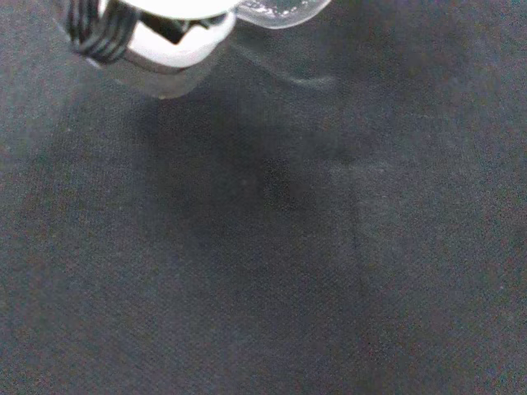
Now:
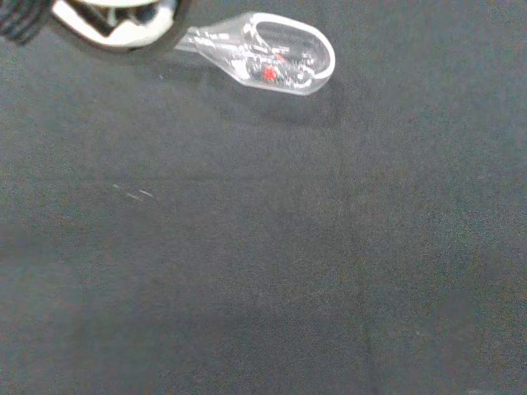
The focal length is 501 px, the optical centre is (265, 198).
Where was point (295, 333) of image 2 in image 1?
out of view
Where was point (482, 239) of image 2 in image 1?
out of view
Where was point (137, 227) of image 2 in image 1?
out of view
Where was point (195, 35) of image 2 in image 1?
out of view
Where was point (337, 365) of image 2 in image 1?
out of view
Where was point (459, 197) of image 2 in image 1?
out of view
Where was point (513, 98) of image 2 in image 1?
out of view
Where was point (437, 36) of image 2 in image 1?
out of view
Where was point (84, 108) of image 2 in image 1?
out of view
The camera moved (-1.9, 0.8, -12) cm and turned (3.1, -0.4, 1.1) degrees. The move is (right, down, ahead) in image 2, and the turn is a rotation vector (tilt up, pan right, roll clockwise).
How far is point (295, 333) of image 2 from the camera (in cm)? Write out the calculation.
Same point in image 1: out of view, so can't triangulate
Depth by eye ≈ 22.2 cm
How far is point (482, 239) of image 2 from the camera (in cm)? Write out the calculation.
Same point in image 1: out of view, so can't triangulate
Depth by eye ≈ 24.9 cm
